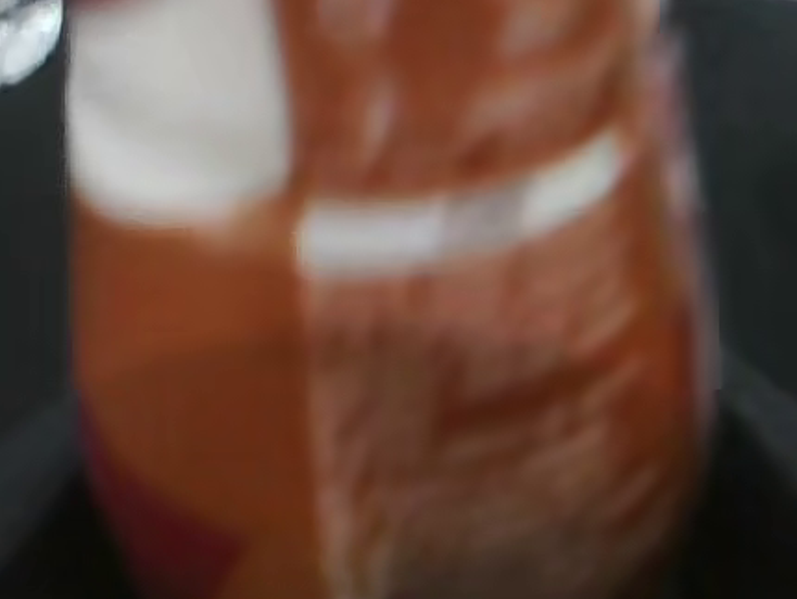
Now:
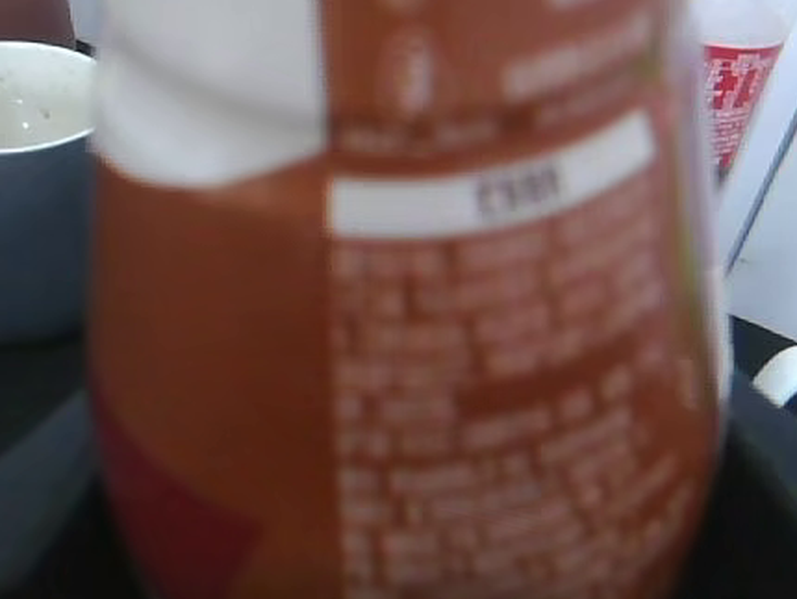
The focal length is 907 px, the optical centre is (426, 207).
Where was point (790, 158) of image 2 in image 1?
out of view
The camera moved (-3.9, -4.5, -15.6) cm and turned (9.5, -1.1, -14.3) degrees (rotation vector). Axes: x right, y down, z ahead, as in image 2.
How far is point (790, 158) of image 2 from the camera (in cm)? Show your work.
Match in image 1: out of view, so can't triangulate
Depth ≈ 41.8 cm
